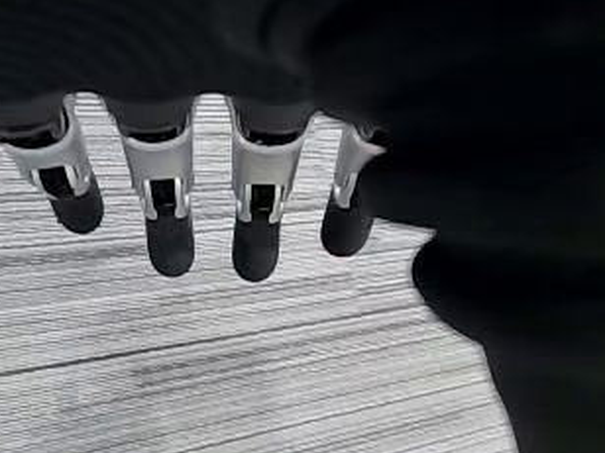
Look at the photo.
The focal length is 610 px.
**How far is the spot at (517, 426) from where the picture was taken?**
Roughly 7.5 cm from the viewpoint.

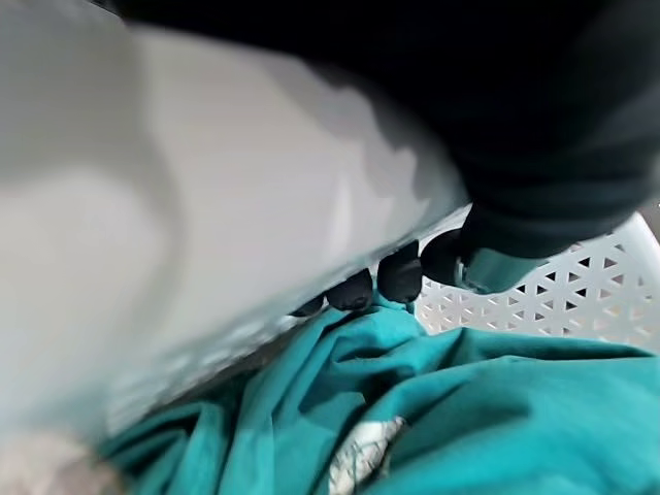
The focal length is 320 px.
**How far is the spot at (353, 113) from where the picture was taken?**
Roughly 6.4 cm from the viewpoint.

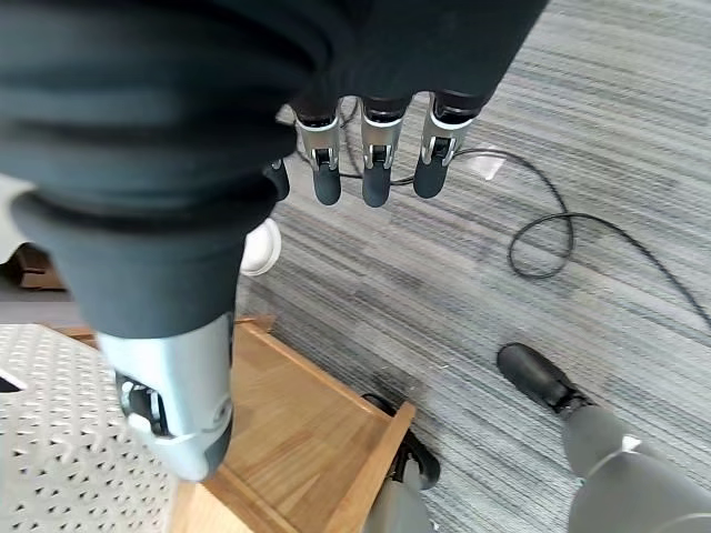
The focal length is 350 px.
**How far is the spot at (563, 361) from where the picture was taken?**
Roughly 55.6 cm from the viewpoint.

